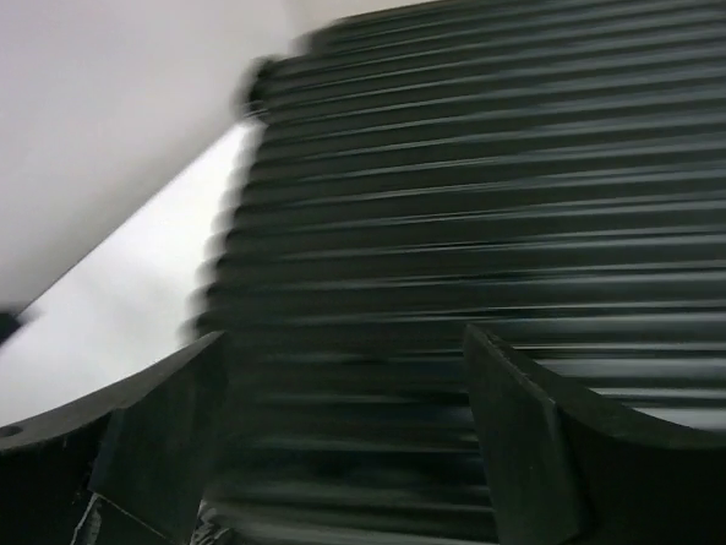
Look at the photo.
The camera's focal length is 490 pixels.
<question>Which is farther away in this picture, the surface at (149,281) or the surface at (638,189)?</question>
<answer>the surface at (149,281)</answer>
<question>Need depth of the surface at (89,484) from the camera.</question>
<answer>~2.9 inches</answer>
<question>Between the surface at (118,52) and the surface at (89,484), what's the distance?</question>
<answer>~27.3 inches</answer>
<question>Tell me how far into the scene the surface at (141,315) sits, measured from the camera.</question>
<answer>~22.4 inches</answer>
